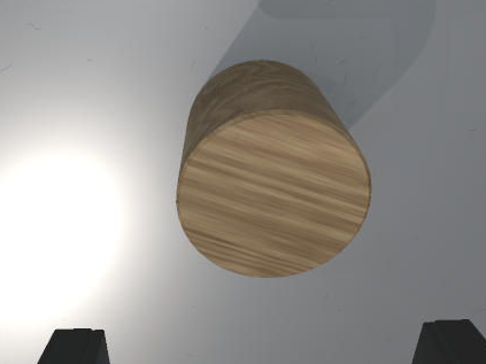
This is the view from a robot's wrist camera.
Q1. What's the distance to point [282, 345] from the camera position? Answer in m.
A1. Approx. 0.259m.

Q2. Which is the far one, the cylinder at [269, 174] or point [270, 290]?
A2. Point [270, 290].

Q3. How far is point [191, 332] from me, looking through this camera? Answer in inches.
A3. Approx. 9.9in.

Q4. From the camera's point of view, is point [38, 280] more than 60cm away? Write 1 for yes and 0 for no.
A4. 0

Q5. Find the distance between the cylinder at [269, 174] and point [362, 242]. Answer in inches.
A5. Approx. 4.3in.

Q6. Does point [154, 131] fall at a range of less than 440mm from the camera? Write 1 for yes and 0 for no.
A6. 1

